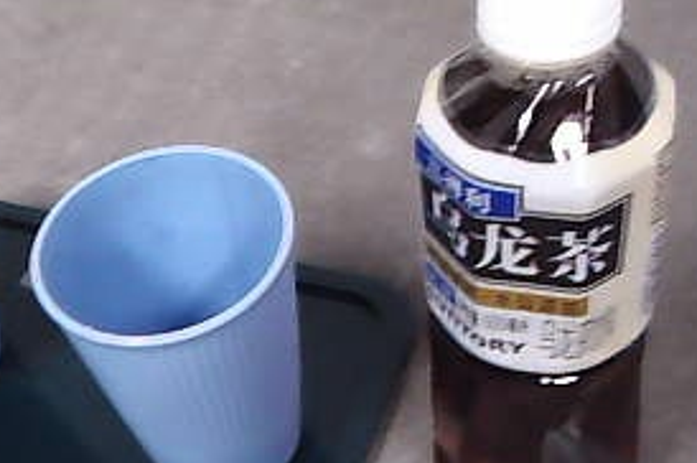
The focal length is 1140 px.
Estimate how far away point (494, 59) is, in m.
0.264
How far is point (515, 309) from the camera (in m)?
0.291
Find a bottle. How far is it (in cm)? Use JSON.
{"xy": [545, 125], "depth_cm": 26.0}
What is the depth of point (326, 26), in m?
0.582
